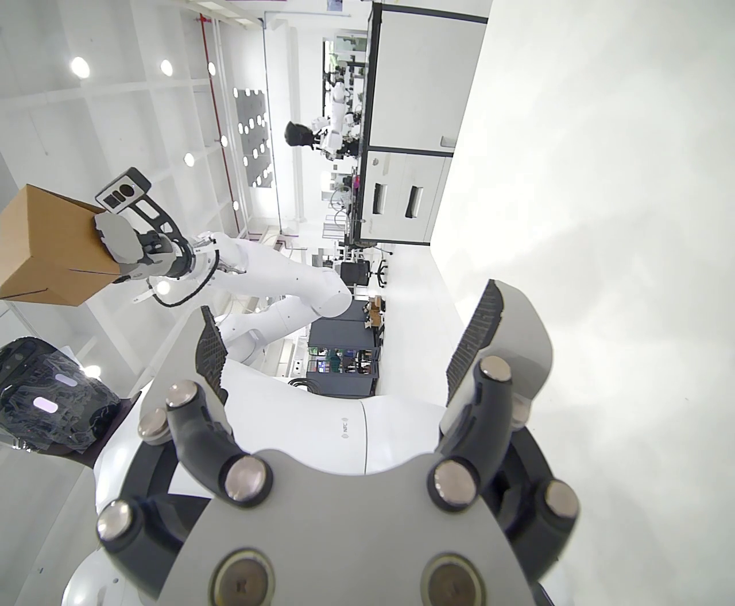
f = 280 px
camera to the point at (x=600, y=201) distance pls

0.269 metres.

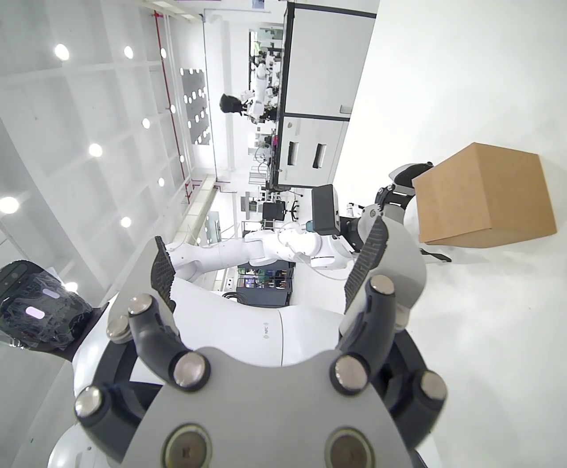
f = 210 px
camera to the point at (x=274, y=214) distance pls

4.635 metres.

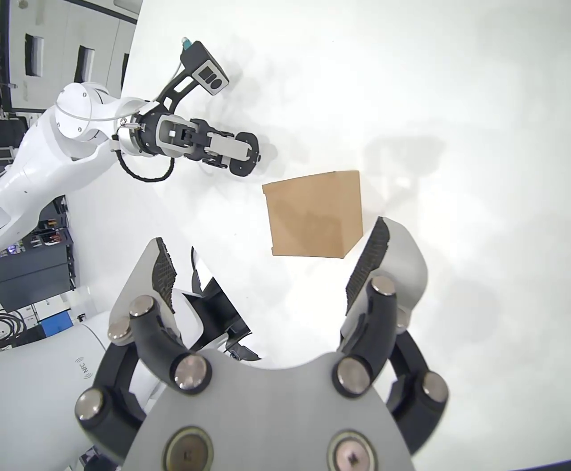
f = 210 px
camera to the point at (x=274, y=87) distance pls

0.293 metres.

